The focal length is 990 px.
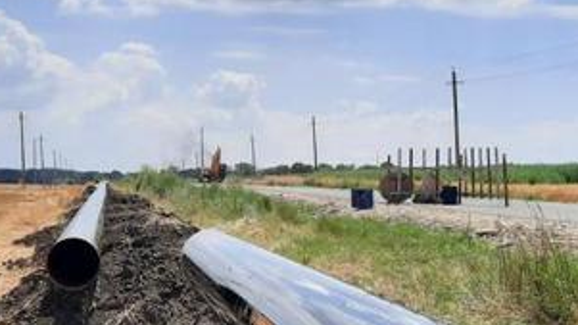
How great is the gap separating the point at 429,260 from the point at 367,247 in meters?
1.88

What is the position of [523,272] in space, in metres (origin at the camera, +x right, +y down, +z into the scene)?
(1.47, 0.69, 6.10)

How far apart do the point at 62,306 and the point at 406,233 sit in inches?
229

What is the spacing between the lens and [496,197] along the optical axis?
29206 millimetres

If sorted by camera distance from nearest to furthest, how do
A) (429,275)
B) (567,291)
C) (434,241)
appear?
(567,291) → (429,275) → (434,241)

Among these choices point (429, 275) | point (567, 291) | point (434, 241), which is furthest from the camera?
point (434, 241)

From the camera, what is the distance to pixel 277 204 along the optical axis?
21271 mm

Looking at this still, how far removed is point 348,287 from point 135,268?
649 centimetres

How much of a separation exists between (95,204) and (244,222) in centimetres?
242

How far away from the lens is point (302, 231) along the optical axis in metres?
14.3

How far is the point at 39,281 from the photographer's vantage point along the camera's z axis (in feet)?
29.7

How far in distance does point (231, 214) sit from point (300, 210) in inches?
69.6

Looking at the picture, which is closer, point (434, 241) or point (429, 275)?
point (429, 275)

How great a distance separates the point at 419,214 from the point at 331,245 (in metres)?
8.15

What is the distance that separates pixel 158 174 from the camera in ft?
124

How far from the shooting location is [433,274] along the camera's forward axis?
7958 mm

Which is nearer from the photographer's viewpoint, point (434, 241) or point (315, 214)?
point (434, 241)

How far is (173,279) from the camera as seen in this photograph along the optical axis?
7.77 meters

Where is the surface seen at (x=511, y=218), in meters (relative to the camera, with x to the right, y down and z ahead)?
(3.80, 0.95, 16.68)

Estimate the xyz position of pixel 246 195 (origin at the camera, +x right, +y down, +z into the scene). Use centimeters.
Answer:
(-105, 83, 2483)

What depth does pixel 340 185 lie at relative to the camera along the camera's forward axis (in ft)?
184

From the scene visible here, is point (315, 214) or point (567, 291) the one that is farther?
point (315, 214)

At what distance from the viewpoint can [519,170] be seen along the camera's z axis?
172ft
